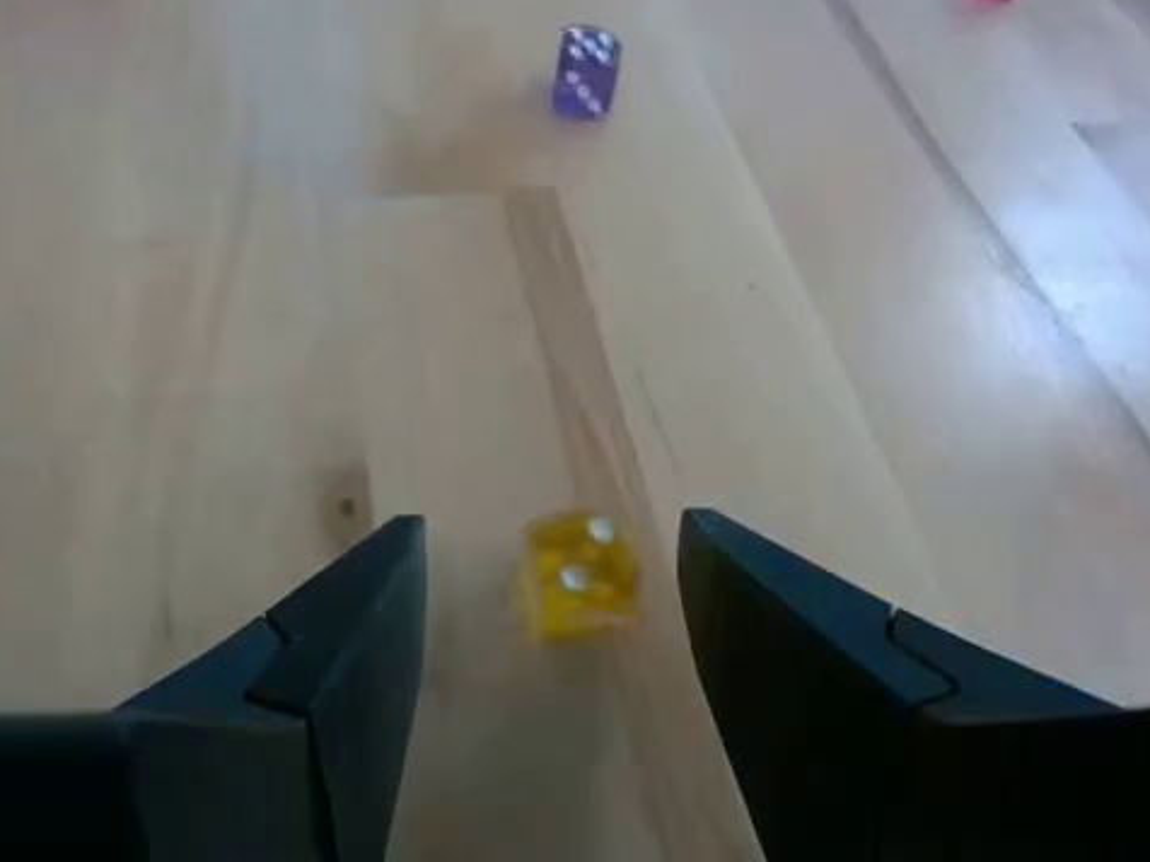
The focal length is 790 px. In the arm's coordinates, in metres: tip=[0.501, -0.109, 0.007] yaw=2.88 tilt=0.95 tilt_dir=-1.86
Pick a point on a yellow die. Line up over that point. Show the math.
Yellow die: at (576, 580)
Going straight down, the gripper lands at: (564, 572)
Gap right in the image ≈ 0.001 m
Gap up in the image ≈ -0.002 m
Image right, in the arm's axes = (cos(yaw), sin(yaw)) = (cos(2.88), sin(2.88)) = (-0.966, 0.259)
Image up, in the arm's axes = (-sin(yaw), cos(yaw)) = (-0.259, -0.966)
Move = gap right × image right + gap up × image up = 0.001 × (-0.966, 0.259) + (-0.002) × (-0.259, -0.966) = (0.000, 0.002) m
New position = tip + move = (0.501, -0.109) + (0.000, 0.002) = (0.501, -0.107) m
Distance to move = √(0.000² + 0.002²) = 0.002 m
Lined up before the move (within 0.02 m)? 0.002 < 0.02, so yes
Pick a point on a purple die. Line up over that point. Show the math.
Purple die: at (588, 68)
Going straight down, the gripper lands at: (564, 572)
Gap right in the image ≈ 0.009 m
Gap up in the image ≈ 0.113 m
Image right, in the arm's axes = (cos(yaw), sin(yaw)) = (cos(2.88), sin(2.88)) = (-0.966, 0.259)
Image up, in the arm's axes = (-sin(yaw), cos(yaw)) = (-0.259, -0.966)
Move = gap right × image right + gap up × image up = 0.009 × (-0.966, 0.259) + 0.113 × (-0.259, -0.966) = (-0.038, -0.107) m
New position = tip + move = (0.501, -0.109) + (-0.038, -0.107) = (0.463, -0.216) m
Distance to move = √((-0.038)² + (-0.107)²) = 0.114 m
Lined up before the move (within 0.02 m)? 0.114 ≥ 0.02, so no
